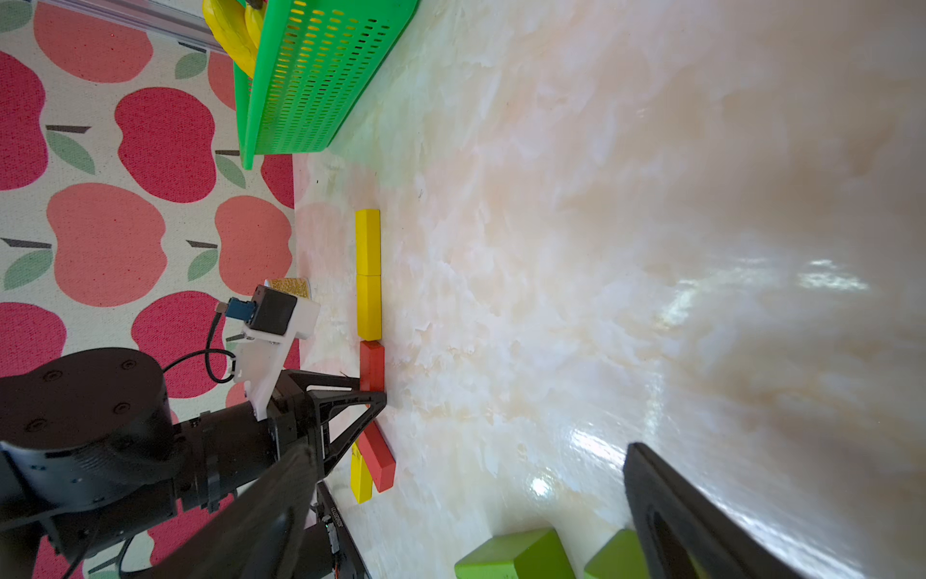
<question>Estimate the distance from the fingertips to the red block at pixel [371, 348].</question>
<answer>24.2 cm</answer>
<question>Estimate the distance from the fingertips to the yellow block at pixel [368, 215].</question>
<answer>26.2 cm</answer>
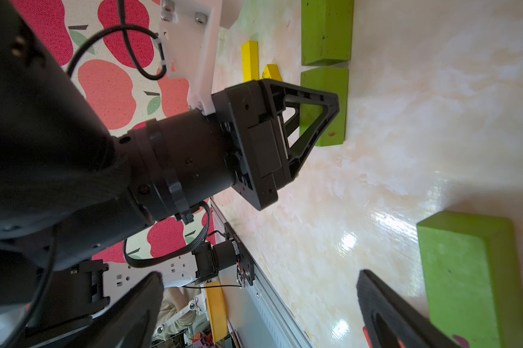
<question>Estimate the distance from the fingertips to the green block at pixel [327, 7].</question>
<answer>18.0 cm</answer>
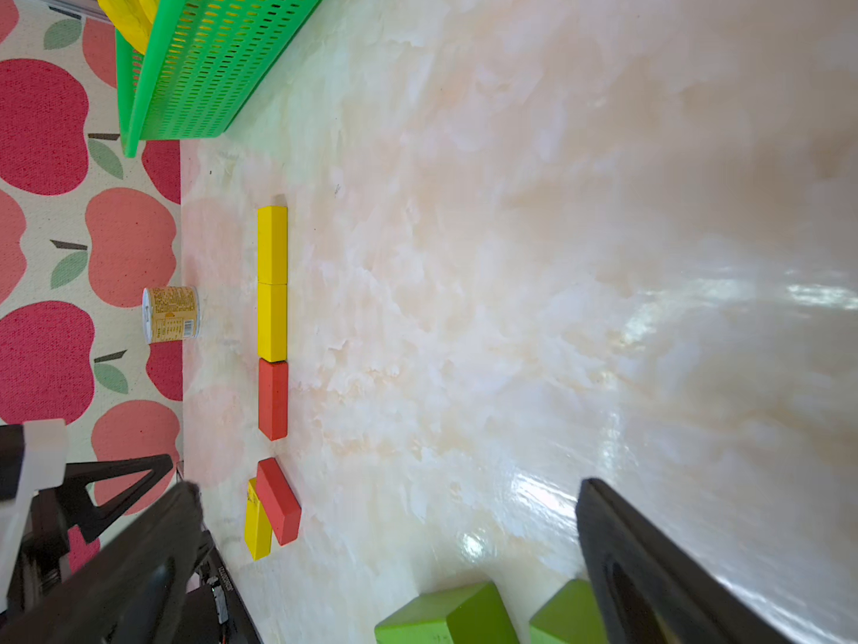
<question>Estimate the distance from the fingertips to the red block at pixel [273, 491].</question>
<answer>27.5 cm</answer>
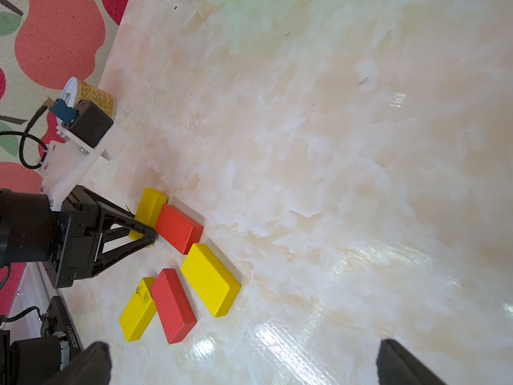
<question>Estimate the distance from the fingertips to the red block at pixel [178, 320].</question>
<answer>18.9 cm</answer>
